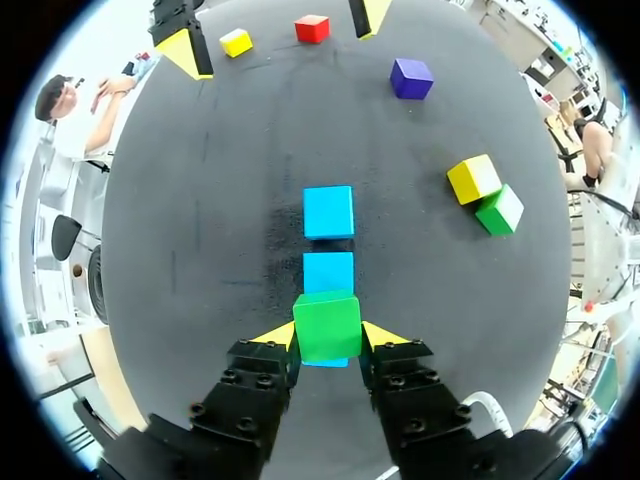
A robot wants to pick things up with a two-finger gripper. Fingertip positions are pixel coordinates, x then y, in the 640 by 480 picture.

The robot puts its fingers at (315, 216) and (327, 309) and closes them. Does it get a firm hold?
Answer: No

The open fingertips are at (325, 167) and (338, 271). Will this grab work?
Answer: Yes

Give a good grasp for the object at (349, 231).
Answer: [[293, 218], [366, 216]]

